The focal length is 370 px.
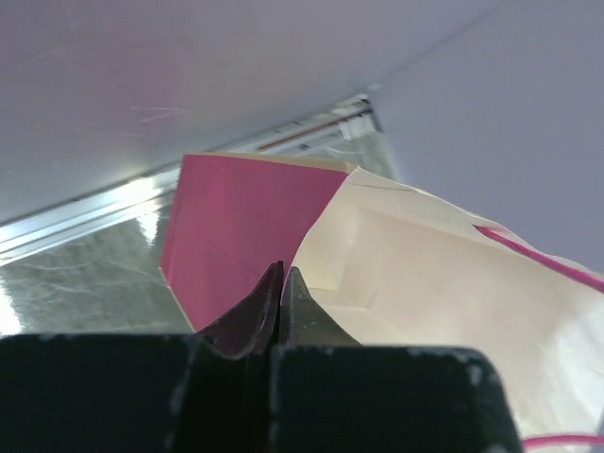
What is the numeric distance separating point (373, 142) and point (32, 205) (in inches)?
17.84

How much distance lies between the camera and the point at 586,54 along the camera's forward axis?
0.335 meters

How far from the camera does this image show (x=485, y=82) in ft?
1.384

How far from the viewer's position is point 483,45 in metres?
0.407

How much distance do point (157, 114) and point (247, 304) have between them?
20.6 cm

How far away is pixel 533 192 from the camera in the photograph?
0.424 m

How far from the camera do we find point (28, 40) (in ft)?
0.428

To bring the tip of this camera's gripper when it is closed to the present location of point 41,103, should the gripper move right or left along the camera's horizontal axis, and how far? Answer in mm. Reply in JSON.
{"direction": "left", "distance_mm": 118}

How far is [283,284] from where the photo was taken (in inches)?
4.84

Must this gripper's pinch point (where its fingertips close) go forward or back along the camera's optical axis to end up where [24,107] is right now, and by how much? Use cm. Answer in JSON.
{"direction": "forward", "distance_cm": 2.2}

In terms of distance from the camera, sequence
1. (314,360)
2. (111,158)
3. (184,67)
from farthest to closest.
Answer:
(111,158) > (184,67) > (314,360)

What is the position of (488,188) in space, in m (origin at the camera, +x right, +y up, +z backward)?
(0.241, 0.052, -0.471)

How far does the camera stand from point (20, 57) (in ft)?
0.450

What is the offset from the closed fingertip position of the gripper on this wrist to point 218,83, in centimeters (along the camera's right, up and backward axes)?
(-5.0, 11.6, -10.0)

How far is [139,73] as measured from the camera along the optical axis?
18.8 cm

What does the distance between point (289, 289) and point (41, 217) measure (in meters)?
0.391

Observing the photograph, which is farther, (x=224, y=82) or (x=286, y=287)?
(x=224, y=82)

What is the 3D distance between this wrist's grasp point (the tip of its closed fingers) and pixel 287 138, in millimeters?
399

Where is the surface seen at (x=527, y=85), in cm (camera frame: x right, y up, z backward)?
(23.9, 15.1, -38.6)

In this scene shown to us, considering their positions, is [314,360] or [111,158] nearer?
[314,360]

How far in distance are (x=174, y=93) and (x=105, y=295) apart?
0.276 m

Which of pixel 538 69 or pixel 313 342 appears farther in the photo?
pixel 538 69

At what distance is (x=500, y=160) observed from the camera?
444 millimetres

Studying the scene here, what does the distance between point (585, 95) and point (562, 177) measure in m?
0.085

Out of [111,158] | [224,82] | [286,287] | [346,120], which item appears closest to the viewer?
[286,287]

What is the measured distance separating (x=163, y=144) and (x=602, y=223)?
44.5cm

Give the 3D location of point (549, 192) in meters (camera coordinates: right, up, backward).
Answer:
(0.278, 0.041, -0.408)
